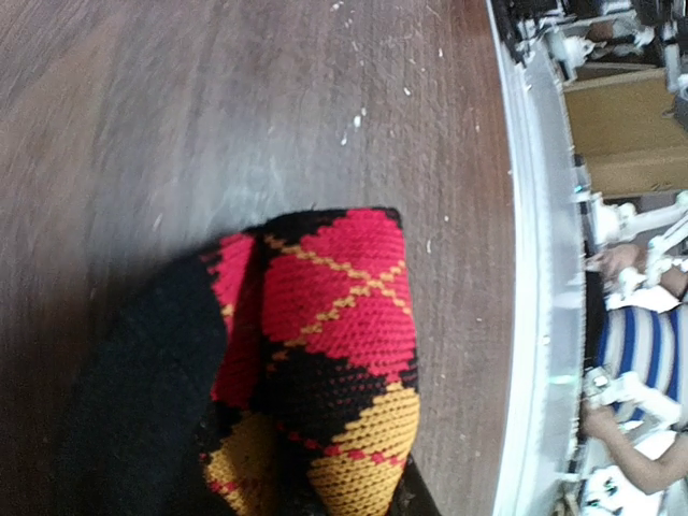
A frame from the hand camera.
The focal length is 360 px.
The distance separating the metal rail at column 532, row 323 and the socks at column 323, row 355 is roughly 28.0 centimetres.
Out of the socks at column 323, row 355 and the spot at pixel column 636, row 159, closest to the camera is the socks at column 323, row 355.
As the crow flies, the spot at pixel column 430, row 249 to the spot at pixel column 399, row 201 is 2.8 centimetres.
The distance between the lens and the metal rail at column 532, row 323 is 29.0 centimetres.
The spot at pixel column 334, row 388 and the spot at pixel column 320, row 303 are 1.6 centimetres apart.
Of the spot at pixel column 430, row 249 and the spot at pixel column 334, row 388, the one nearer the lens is the spot at pixel column 334, row 388.
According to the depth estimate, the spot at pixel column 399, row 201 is 13.6 centimetres from the camera.
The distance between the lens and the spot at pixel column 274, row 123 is 9.2 centimetres.
